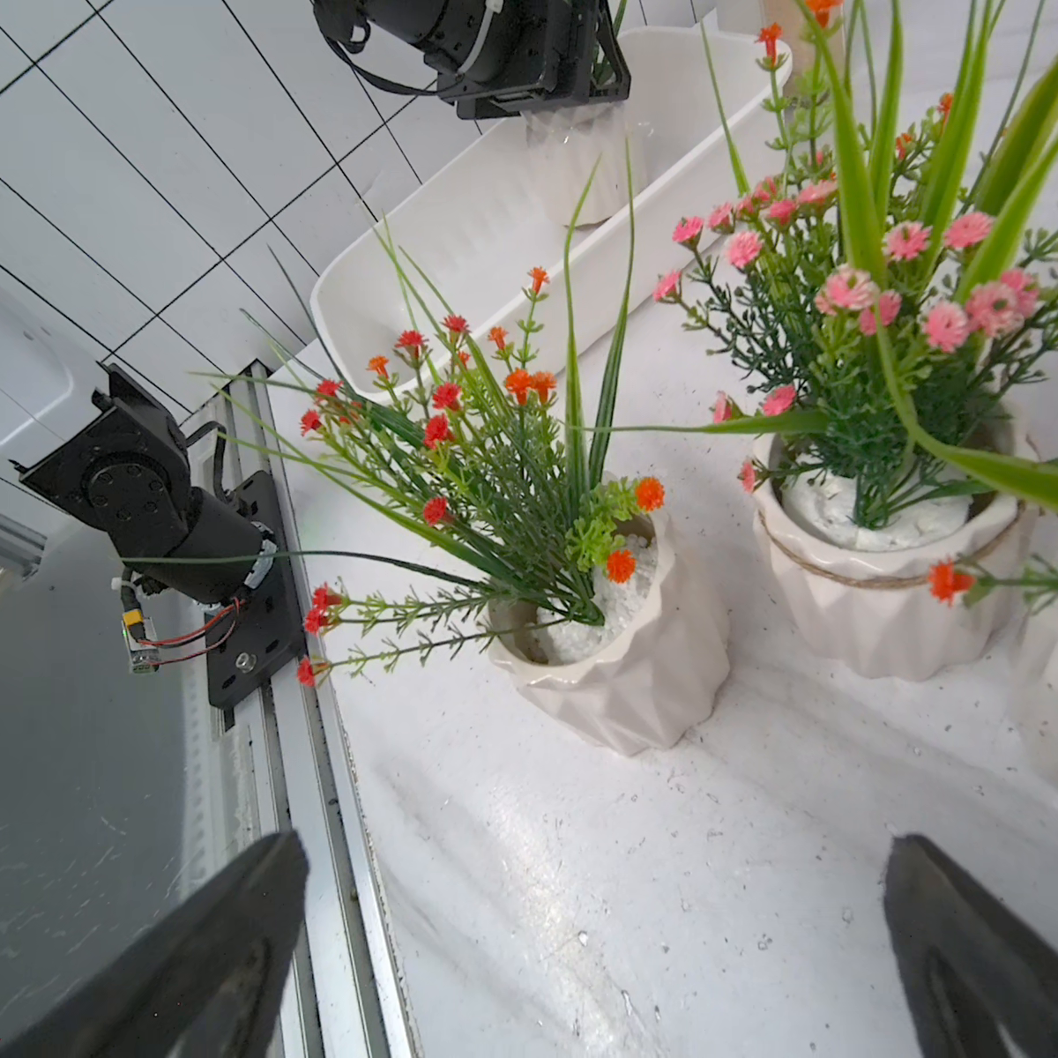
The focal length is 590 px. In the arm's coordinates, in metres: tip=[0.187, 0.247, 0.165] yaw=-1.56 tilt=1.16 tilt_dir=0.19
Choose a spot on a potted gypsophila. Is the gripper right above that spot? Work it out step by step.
Potted gypsophila: at (859, 295)
Spot straight below the gripper: (752, 952)
Gap right in the image ≈ 0.065 m
Gap up in the image ≈ 0.099 m
Image right, in the arm's axes = (cos(yaw), sin(yaw)) = (cos(-1.56), sin(-1.56)) = (0.011, -1.000)
Image up, in the arm's axes = (-sin(yaw), cos(yaw)) = (1.000, 0.011)
Move = gap right · image right + gap up · image up = 0.065 · (0.011, -1.000) + 0.099 · (1.000, 0.011) = (0.100, -0.064) m
Goal = tip + move = (0.187, 0.247) + (0.100, -0.064) = (0.287, 0.183) m
Length of the move = √(0.100² + (-0.064)²) = 0.119 m
Lined up (within 0.02 m)? 0.119 ≥ 0.02, so no
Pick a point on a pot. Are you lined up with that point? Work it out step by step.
Pot: at (629, 696)
Spot straight below the gripper: (752, 952)
Gap right in the image ≈ -0.024 m
Gap up in the image ≈ 0.068 m
Image right, in the arm's axes = (cos(yaw), sin(yaw)) = (cos(-1.56), sin(-1.56)) = (0.011, -1.000)
Image up, in the arm's axes = (-sin(yaw), cos(yaw)) = (1.000, 0.011)
Move = gap right · image right + gap up · image up = -0.024 · (0.011, -1.000) + 0.068 · (1.000, 0.011) = (0.068, 0.025) m
Goal = tip + move = (0.187, 0.247) + (0.068, 0.025) = (0.255, 0.272) m
Length of the move = √(0.068² + 0.025²) = 0.072 m
Lined up (within 0.02 m)? 0.072 ≥ 0.02, so no
